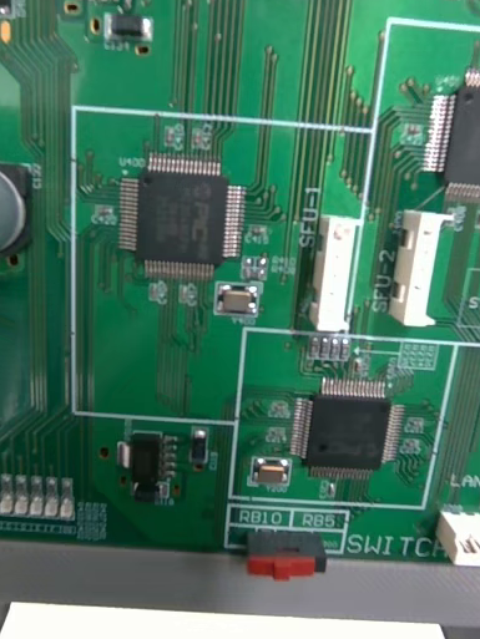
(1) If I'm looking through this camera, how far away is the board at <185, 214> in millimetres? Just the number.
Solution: 54
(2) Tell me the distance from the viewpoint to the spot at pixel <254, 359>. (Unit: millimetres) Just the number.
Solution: 60
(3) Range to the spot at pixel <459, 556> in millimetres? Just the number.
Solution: 63
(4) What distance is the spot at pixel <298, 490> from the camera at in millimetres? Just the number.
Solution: 65
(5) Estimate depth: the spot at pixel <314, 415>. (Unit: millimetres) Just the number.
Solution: 61
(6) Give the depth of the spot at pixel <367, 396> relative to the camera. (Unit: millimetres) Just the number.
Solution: 61
